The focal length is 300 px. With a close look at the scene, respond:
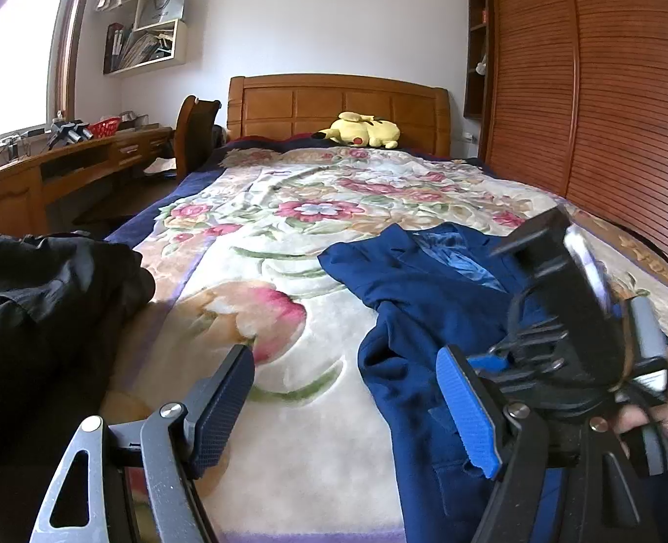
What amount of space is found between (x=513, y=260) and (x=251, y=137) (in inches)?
63.71

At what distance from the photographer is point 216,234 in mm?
540

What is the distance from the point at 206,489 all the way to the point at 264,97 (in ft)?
6.140

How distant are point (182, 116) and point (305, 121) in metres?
0.864

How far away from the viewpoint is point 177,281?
38.3 cm

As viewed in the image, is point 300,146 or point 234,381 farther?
point 300,146

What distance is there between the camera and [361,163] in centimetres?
138.0

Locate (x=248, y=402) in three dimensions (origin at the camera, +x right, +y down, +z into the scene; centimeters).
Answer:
(-6.9, 10.5, 22.1)

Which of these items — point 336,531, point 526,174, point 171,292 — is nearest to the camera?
point 336,531

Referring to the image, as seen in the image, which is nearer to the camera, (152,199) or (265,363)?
(265,363)

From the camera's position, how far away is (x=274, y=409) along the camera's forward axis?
21.8 centimetres

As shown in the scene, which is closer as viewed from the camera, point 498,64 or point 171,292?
point 171,292

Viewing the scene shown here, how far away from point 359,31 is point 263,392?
2.049m

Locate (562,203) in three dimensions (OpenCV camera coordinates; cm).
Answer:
(72.2, -21.7, 74.2)

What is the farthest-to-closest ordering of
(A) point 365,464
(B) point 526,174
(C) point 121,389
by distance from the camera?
(B) point 526,174, (C) point 121,389, (A) point 365,464

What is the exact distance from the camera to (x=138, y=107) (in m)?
1.489

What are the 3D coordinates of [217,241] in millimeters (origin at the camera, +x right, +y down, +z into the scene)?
(-208, -54, 509)

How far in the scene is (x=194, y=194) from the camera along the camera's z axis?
31.98 inches

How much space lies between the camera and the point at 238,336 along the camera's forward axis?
0.294 metres

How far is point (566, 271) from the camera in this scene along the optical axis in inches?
5.58

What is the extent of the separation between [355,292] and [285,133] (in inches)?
62.24

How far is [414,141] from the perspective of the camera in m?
1.745

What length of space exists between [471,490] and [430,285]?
220 mm
